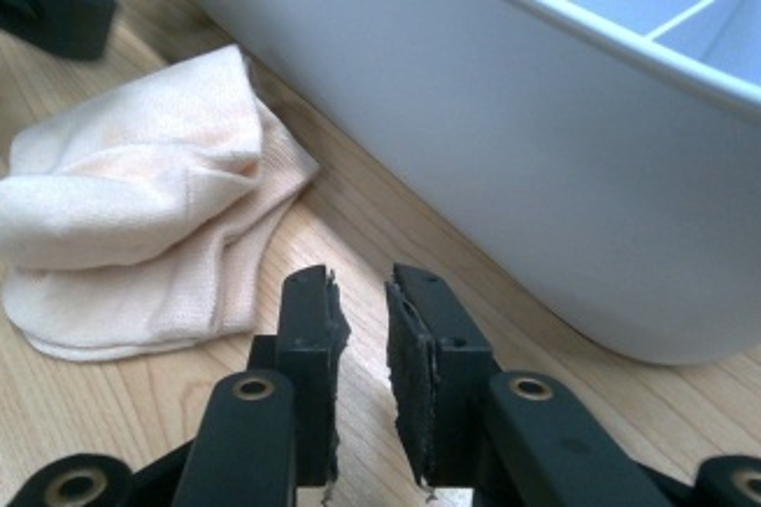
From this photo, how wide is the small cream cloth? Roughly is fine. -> roughly 0.10m
